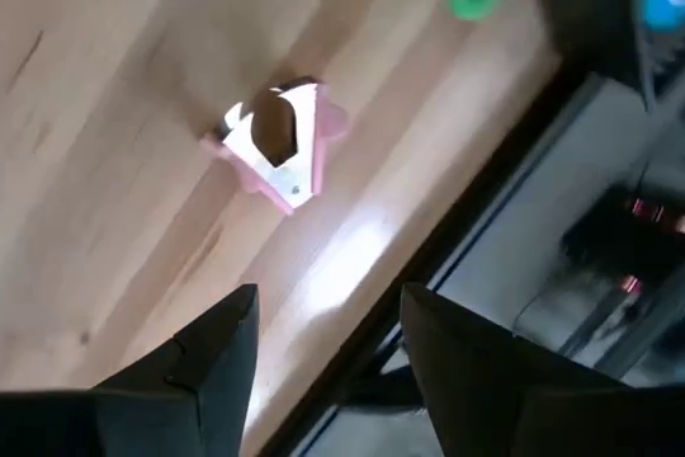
How far is the pink staple remover from where the picture was taken, in meters?
0.165m.
The pink staple remover sideways from the fingers: how far, in meters?
Left 0.012m.
From the gripper's perspective, how far above or below its aim is the pink staple remover, in meters?
Up 0.015m.
